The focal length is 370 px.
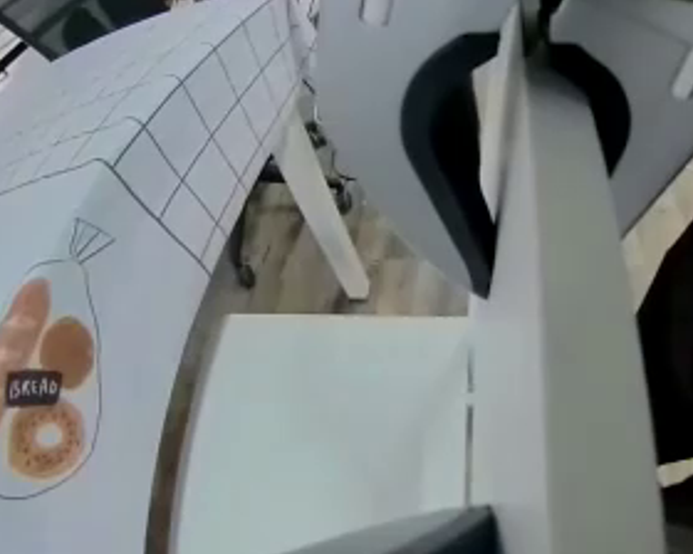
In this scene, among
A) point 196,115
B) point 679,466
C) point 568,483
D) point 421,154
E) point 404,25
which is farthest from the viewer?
point 679,466

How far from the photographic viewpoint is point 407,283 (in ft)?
3.383

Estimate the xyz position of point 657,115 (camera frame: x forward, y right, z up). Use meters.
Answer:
(0.060, 0.063, 0.039)

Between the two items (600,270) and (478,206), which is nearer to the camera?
(600,270)

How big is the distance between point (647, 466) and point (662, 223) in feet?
4.109

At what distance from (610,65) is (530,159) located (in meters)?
0.030

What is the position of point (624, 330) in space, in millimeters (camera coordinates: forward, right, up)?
(58, 53, -10)

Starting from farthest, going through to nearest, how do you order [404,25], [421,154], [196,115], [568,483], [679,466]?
[679,466] → [196,115] → [421,154] → [404,25] → [568,483]

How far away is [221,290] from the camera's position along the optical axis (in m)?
1.213

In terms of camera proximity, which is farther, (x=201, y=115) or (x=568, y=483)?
(x=201, y=115)

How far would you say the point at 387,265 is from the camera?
107.8cm

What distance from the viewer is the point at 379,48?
0.241 ft

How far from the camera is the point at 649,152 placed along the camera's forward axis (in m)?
0.067

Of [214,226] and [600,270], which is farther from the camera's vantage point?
[214,226]

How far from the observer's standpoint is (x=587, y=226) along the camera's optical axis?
0.235ft

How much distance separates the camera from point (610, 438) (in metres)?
0.048

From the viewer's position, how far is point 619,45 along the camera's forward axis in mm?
55

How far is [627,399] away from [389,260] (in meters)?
1.041

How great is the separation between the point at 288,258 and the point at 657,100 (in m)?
1.156

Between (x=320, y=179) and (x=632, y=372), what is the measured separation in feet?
2.400

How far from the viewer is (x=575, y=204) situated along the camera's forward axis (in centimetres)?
7.5

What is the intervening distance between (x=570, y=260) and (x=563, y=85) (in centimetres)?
6.0

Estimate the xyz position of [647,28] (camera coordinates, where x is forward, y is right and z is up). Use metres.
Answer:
(0.050, 0.051, 0.052)
